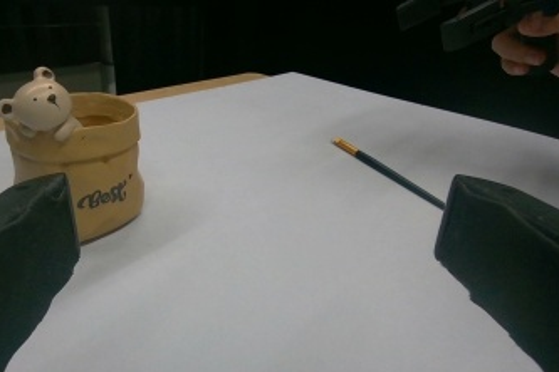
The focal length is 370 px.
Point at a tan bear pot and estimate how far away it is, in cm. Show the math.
Position in the image: (94, 156)
Opposite edges: (15, 180), (137, 156)
Span in pixels = √((137 - 15)² + (180 - 156)²) = 124 px
Physical span ≈ 7.3 cm
Depth = focal length · physical span / span in pixels = 370 · 7.3 / 124 = 21.8 cm
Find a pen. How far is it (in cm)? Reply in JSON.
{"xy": [339, 141], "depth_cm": 41.0}
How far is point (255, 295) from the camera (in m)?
0.208
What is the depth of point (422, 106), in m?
0.595
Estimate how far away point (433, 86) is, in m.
0.904
